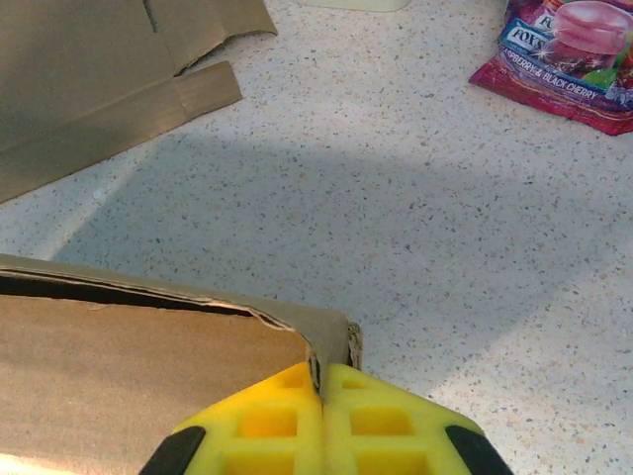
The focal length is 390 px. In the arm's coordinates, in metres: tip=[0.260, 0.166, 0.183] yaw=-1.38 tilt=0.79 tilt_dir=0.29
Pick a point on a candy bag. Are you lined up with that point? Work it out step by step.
Candy bag: pixel (564, 59)
Going straight down, the gripper lands at: (350, 377)
Offset right in the picture ≈ 0.157 m
Offset up in the picture ≈ 0.206 m
Picture right, in the arm's axes = (cos(yaw), sin(yaw)) = (cos(-1.38), sin(-1.38)) = (0.190, -0.982)
Picture up, in the arm's axes = (-sin(yaw), cos(yaw)) = (0.982, 0.190)
Move = offset right · picture right + offset up · picture up = 0.157 · (0.190, -0.982) + 0.206 · (0.982, 0.190) = (0.232, -0.115) m
Goal = tip + move = (0.260, 0.166) + (0.232, -0.115) = (0.492, 0.051) m
Distance to move = √(0.232² + (-0.115)²) = 0.259 m
Lined up (within 0.02 m)? 0.259 ≥ 0.02, so no
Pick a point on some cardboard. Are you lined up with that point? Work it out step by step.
Cardboard: pixel (97, 79)
Going straight down, the gripper lands at: (350, 377)
Offset right in the picture ≈ -0.216 m
Offset up in the picture ≈ 0.252 m
Picture right, in the arm's axes = (cos(yaw), sin(yaw)) = (cos(-1.38), sin(-1.38)) = (0.190, -0.982)
Picture up, in the arm's axes = (-sin(yaw), cos(yaw)) = (0.982, 0.190)
Move = offset right · picture right + offset up · picture up = -0.216 · (0.190, -0.982) + 0.252 · (0.982, 0.190) = (0.206, 0.260) m
Goal = tip + move = (0.260, 0.166) + (0.206, 0.260) = (0.466, 0.426) m
Distance to move = √(0.206² + 0.260²) = 0.332 m
Lined up (within 0.02 m)? 0.332 ≥ 0.02, so no
